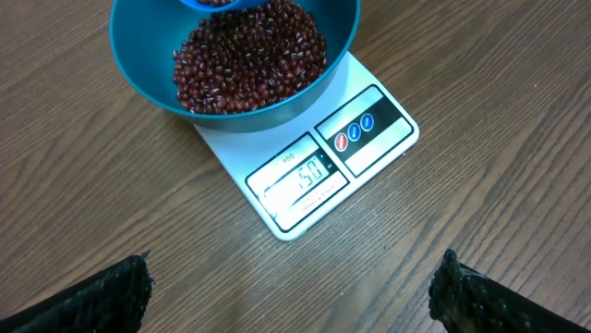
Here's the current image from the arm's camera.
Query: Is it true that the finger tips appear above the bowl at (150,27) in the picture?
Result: No.
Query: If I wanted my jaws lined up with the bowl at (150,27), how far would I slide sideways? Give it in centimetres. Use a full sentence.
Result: Measured sideways from the fingers, the position of the bowl at (150,27) is 11.2 cm left.
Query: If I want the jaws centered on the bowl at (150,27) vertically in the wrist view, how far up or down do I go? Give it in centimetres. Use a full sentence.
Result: On the wrist cam picture, the bowl at (150,27) is away from where the fingers aim, vertically, by 6.8 cm up.
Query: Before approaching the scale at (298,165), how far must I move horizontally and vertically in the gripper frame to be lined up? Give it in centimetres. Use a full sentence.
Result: The alignment correction needed for the scale at (298,165) in gripper coordinates is 0.2 cm right and 3.5 cm down.
